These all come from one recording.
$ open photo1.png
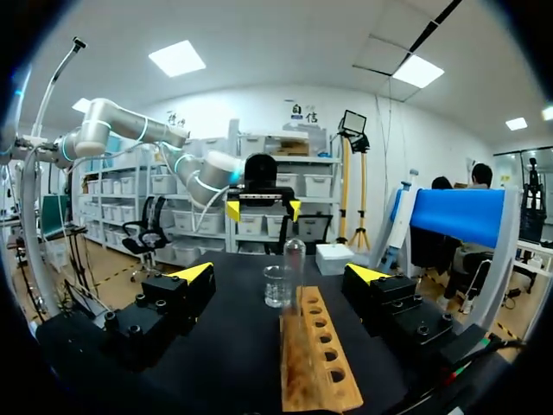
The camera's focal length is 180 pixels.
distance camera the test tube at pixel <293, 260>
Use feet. I'd estimate 0.5 ft.
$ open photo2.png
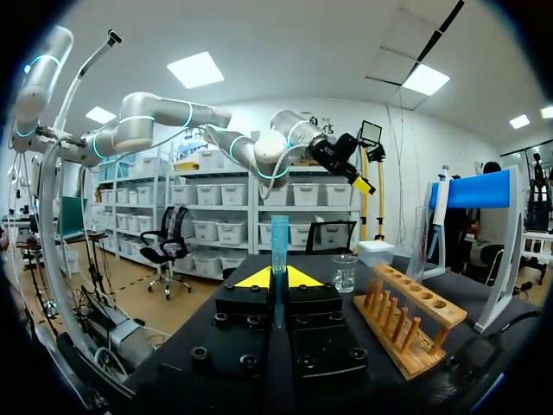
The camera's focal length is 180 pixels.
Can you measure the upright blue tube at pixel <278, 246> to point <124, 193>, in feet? Close to 10.6 ft.
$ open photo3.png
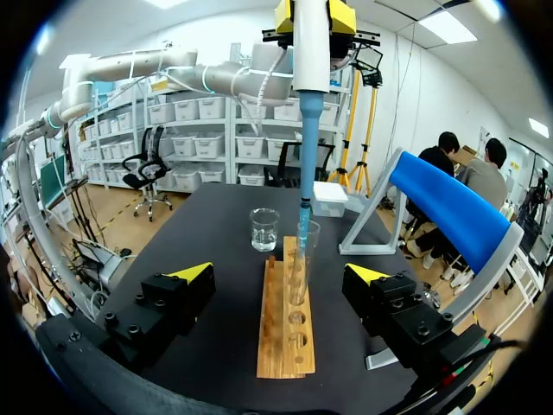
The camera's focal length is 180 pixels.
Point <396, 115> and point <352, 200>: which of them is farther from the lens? Farther: point <396, 115>
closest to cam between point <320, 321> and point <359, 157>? The closer one is point <320, 321>.
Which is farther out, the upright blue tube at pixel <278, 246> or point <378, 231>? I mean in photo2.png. Point <378, 231> is deeper.
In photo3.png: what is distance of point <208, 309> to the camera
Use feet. Estimated at 0.9 ft.
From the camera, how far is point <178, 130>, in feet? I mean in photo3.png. Approximately 6.9 ft.
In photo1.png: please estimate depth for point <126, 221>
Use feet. The camera is 6.4 ft from point <126, 221>.
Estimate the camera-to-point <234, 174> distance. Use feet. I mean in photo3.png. It's 6.4 ft away.
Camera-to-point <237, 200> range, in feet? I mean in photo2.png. Depth: 6.4 ft.
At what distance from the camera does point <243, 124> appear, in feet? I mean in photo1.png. Maybe 7.6 ft.
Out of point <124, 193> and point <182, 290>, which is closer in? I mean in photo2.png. That would be point <182, 290>.
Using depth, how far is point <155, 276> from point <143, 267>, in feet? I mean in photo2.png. Somewhere around 1.4 ft.
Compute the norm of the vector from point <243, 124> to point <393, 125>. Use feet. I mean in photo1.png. It comes to 7.4 ft.
